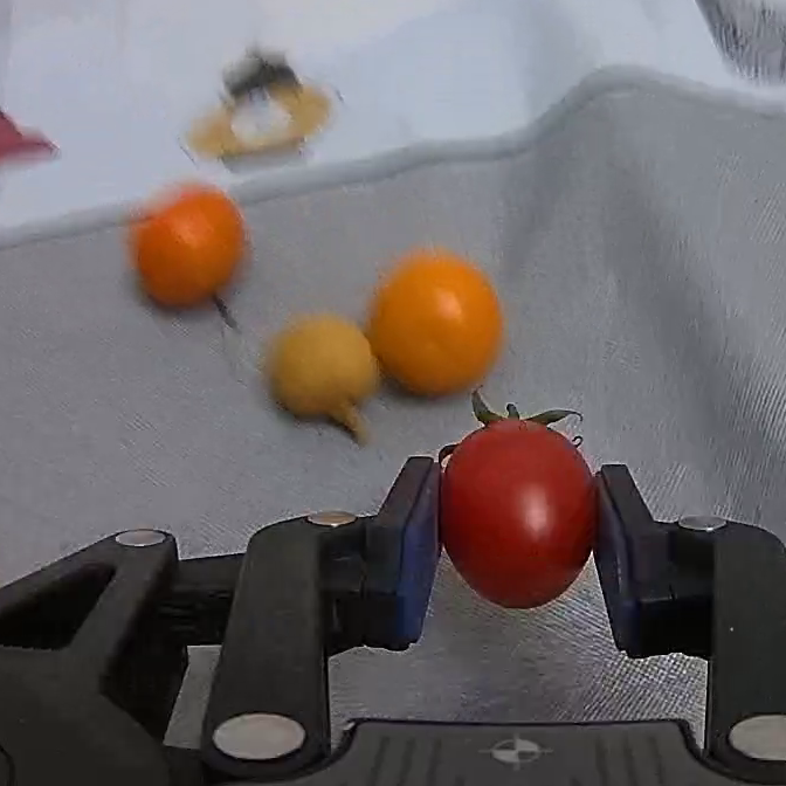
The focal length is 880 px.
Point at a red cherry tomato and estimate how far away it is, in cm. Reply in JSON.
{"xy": [519, 531], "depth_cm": 12.5}
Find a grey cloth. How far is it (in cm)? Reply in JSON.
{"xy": [646, 221], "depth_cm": 27.6}
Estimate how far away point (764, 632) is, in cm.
7.3
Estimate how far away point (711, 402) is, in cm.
22.7
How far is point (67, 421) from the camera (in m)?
0.232
